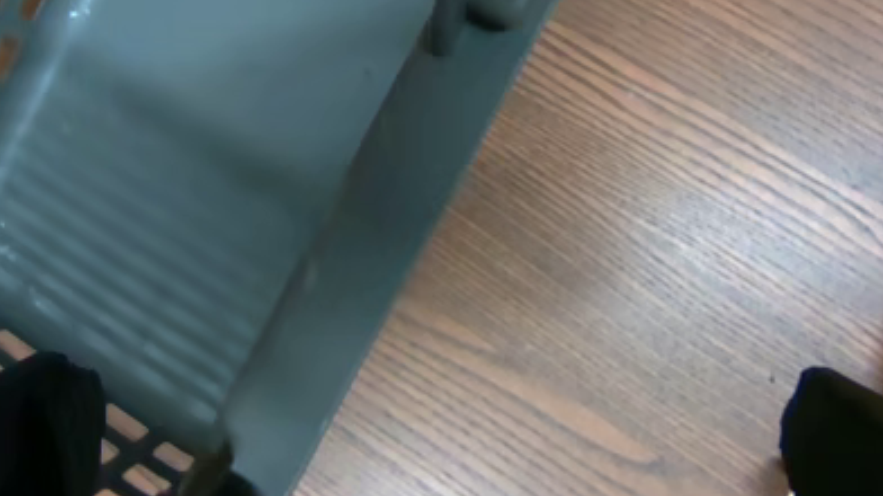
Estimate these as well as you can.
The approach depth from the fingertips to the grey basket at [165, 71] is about 12 in.
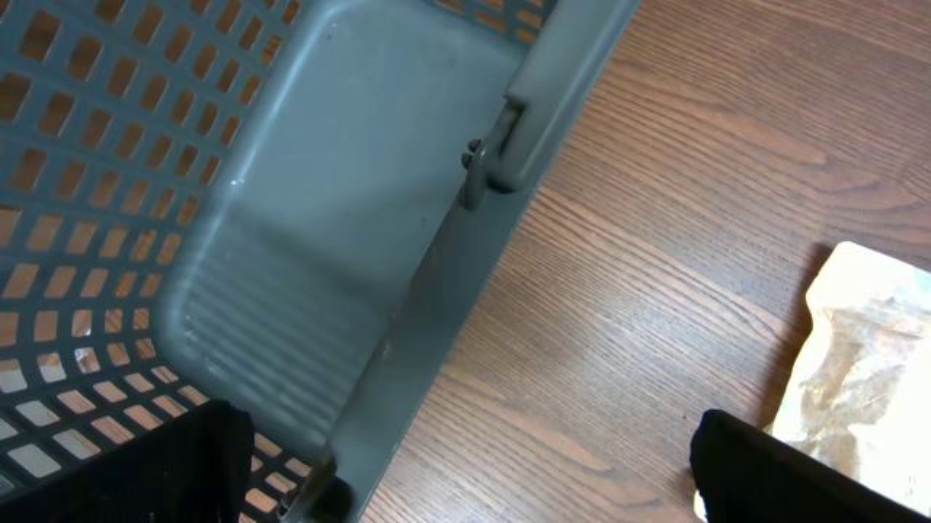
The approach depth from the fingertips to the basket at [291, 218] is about 12 in.
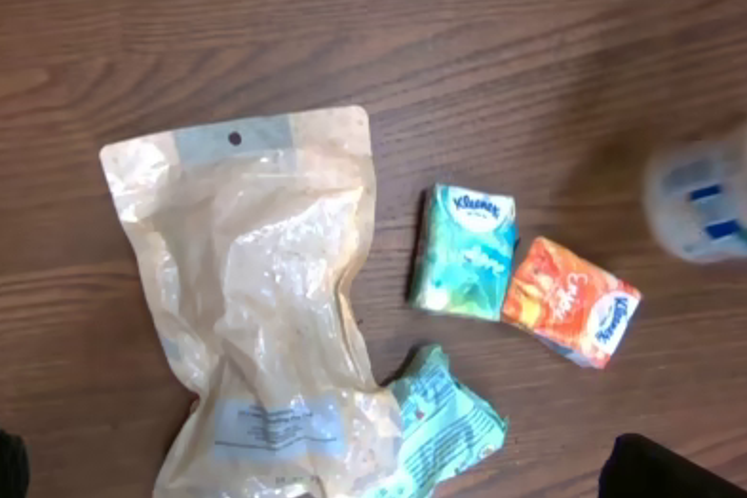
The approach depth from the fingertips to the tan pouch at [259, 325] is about 8 in.
